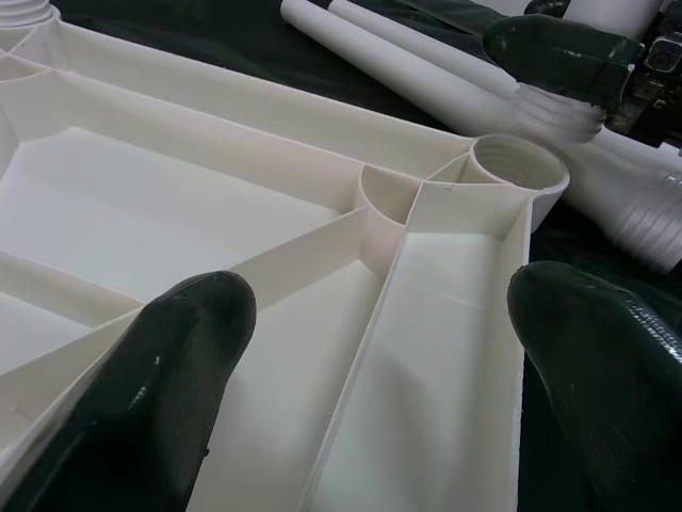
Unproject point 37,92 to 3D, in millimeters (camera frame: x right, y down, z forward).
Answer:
(-164, -87, 234)

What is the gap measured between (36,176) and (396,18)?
1.268 feet

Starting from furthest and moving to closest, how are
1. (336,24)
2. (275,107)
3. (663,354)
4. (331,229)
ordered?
1. (336,24)
2. (275,107)
3. (331,229)
4. (663,354)

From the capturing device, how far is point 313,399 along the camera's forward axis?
5.88 inches

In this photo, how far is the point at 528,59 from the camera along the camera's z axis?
0.598 feet

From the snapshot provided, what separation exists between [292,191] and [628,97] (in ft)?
0.50

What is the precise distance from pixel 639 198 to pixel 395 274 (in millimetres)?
141

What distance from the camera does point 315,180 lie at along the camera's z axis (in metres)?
0.22

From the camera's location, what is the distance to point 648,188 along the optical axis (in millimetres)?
221

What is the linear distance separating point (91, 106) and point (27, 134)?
3.6 cm

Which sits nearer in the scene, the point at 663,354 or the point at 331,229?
the point at 663,354

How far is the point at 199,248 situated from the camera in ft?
0.64

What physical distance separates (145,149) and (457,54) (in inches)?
9.43

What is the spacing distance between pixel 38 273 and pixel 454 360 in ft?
0.52

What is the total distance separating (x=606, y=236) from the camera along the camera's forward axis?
23.8 cm

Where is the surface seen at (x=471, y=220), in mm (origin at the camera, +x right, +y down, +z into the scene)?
(62, -15, 205)

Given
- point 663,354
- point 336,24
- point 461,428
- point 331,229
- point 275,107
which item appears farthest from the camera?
point 336,24

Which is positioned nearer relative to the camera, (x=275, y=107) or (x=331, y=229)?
(x=331, y=229)

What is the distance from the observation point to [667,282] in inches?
8.58

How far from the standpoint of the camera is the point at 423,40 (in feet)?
1.14

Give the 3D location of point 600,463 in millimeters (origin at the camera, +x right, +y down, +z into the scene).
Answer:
(42, 34, 69)

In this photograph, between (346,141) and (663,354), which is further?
(346,141)

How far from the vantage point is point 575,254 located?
0.748 ft
